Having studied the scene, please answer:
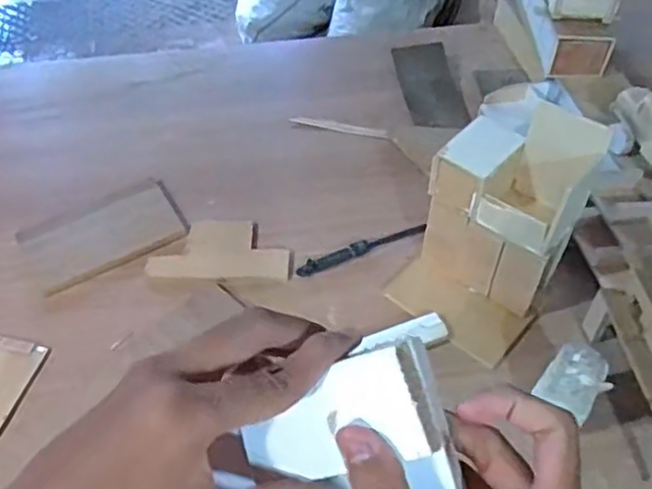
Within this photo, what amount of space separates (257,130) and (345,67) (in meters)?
0.301

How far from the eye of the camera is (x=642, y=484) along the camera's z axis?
74.9 centimetres

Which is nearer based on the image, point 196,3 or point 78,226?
point 78,226

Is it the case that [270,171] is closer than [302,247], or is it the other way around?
[302,247]

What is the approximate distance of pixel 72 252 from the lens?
96.0cm

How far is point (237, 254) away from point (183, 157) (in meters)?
0.225

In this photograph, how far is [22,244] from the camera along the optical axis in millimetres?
966

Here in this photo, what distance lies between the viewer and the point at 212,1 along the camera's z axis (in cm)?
270.4

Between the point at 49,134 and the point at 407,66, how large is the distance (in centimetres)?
62.6

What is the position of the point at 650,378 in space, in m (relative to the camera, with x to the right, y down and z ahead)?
(0.366, 0.151, 0.757)

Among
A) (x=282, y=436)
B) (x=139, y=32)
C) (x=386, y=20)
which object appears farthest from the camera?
(x=139, y=32)

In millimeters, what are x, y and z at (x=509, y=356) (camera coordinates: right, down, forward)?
(235, 143, 858)

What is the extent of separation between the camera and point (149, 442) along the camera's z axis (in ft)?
0.778

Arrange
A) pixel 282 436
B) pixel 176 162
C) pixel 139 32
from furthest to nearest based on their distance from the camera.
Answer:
pixel 139 32 → pixel 176 162 → pixel 282 436

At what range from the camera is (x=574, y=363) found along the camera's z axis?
0.765m

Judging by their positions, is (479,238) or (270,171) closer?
(479,238)

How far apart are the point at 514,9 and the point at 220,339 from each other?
1.195 meters

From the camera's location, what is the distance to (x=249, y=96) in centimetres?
123.0

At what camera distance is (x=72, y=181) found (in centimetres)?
103.3

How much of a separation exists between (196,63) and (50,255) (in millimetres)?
528

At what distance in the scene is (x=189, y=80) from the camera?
4.112 feet

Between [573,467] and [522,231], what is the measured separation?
0.571 meters

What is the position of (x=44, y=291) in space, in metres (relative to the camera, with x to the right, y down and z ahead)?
(-0.388, 0.064, 0.925)
